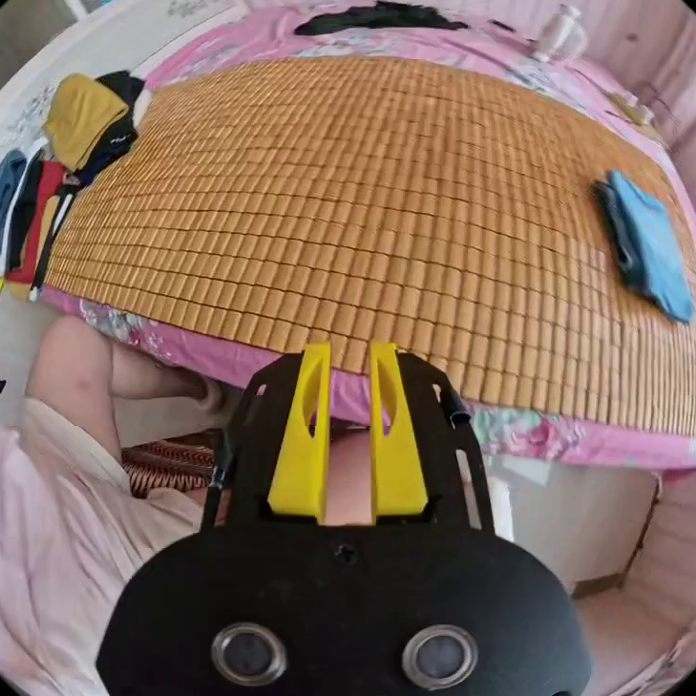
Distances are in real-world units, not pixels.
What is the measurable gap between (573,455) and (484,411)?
0.598ft

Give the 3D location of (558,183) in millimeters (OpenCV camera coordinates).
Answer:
(430, -330, 380)

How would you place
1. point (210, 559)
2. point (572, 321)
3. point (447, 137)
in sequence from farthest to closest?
point (447, 137)
point (572, 321)
point (210, 559)

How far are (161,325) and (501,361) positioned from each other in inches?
20.91

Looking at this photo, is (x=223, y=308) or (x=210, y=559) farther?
(x=223, y=308)

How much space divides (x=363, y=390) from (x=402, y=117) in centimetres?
56.4

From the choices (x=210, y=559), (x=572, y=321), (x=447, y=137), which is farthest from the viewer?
(x=447, y=137)

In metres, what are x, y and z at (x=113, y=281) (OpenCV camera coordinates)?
(-0.481, -0.134, 0.412)

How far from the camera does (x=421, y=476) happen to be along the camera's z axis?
2.53 inches

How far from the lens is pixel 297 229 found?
0.40 meters

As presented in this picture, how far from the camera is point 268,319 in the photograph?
14.45 inches

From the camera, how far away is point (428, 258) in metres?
0.37

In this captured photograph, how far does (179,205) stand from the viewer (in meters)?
0.43

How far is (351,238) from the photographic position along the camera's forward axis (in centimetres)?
38.5

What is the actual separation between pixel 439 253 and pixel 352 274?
0.437 ft

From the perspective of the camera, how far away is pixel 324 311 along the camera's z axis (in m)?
0.36

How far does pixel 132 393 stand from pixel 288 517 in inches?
26.88

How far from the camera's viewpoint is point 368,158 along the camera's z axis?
1.392 ft

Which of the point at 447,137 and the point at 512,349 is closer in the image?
the point at 512,349

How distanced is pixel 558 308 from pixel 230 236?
1.782 feet

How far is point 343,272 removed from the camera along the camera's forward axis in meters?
0.38

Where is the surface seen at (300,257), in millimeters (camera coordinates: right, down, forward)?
(-72, -137, 388)
